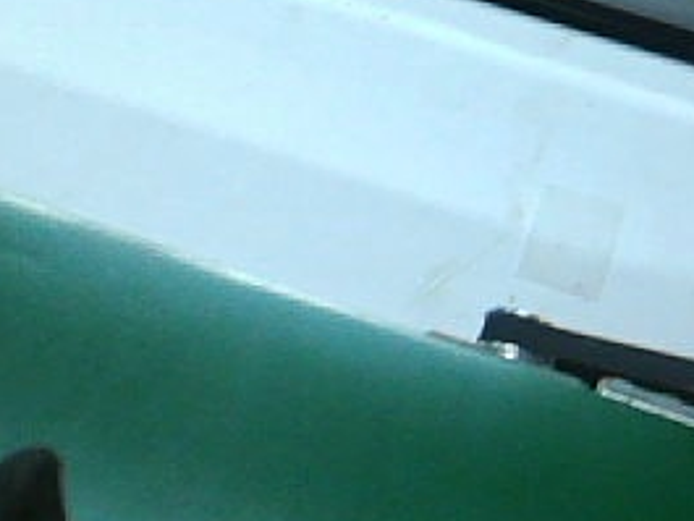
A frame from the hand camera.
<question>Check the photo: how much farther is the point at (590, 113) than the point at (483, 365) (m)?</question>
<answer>0.109 m</answer>
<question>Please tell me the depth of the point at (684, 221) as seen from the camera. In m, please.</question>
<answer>0.455 m</answer>
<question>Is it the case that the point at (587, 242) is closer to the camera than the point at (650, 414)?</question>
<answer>no</answer>
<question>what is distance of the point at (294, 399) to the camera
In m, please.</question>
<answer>0.366 m</answer>
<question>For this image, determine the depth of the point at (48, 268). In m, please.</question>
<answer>0.384 m</answer>
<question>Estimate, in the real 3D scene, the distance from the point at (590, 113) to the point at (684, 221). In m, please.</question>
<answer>0.054 m</answer>
